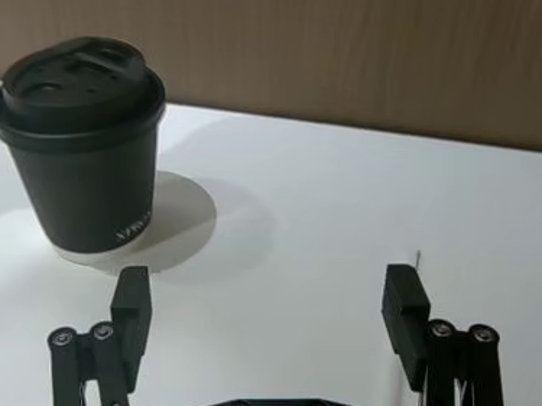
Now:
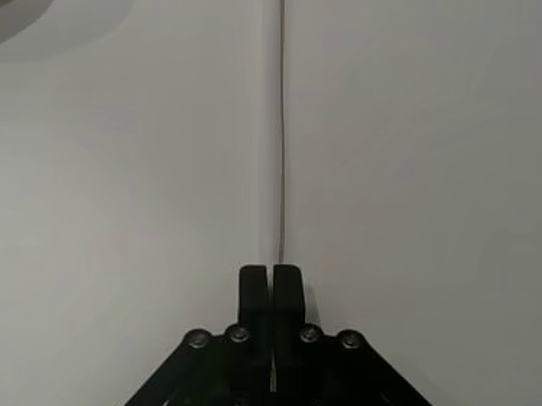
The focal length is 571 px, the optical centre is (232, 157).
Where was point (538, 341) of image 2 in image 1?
out of view
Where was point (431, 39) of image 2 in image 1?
[510, 307]
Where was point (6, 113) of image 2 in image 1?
[173, 326]
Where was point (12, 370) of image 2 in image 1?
out of view
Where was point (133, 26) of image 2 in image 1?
[270, 266]
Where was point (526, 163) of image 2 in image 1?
out of view
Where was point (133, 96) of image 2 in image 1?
[270, 326]
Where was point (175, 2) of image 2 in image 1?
[303, 249]
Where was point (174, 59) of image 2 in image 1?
[301, 299]
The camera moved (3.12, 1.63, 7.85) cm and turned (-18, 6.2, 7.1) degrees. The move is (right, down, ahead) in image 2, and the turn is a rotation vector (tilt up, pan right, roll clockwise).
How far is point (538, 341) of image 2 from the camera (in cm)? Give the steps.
In image 1: out of view, so can't triangulate
Depth by eye ~ 17.1 cm
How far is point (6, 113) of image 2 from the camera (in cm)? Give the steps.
In image 1: (173, 326)
Lens distortion: small
Without the rotation = (173, 326) rotated by (18, -6.2, -7.1) degrees = (123, 153)
Shift in x = 123 - 6 = 117 px
Pixels from centre = 123 - 232 = -109 px
Depth = (focal length * move right - pixels from centre * move ahead) / shift = (571 * 3.12 - (-109) * 7.85) / 117 = (1781.52 - (-855.65)) / 117 = 2637.17 / 117 = 22.5 cm
